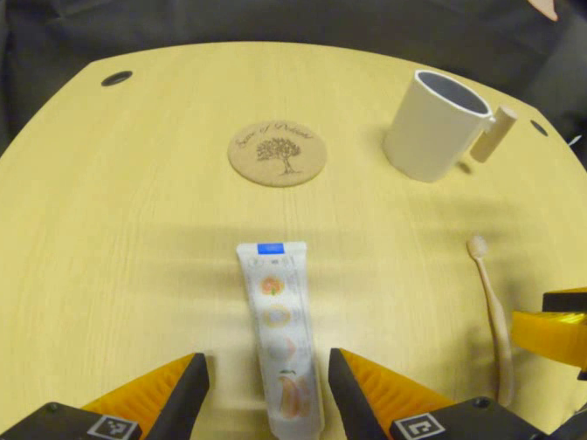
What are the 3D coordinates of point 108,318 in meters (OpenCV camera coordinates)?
(-0.137, 0.083, 0.163)

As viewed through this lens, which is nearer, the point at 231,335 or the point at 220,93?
the point at 231,335

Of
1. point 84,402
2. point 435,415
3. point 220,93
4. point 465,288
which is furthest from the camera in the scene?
point 220,93

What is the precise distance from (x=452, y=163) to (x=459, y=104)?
0.079m

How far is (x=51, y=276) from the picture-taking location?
169 millimetres

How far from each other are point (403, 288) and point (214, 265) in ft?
0.492

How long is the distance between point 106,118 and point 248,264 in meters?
0.288

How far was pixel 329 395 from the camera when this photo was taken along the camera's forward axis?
0.502 feet

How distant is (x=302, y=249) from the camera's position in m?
0.213

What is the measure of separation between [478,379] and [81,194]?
0.419 m

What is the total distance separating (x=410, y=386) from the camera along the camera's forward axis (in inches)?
3.72

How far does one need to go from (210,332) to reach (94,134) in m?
0.290

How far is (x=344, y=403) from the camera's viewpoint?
101mm

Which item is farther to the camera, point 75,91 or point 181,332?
point 75,91

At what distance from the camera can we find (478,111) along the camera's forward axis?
0.214m

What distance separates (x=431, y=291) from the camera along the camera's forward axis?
8.13 inches

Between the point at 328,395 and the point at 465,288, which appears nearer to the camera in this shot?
the point at 328,395

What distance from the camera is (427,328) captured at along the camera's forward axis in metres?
0.188

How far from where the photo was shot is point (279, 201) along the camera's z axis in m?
0.236

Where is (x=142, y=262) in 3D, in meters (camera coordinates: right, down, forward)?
(-0.116, 0.036, 0.191)

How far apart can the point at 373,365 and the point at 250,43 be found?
56.2 cm

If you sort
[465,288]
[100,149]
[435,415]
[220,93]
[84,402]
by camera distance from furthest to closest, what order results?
[220,93] → [100,149] → [465,288] → [84,402] → [435,415]

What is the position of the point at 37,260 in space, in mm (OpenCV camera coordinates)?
(-234, 39, 172)
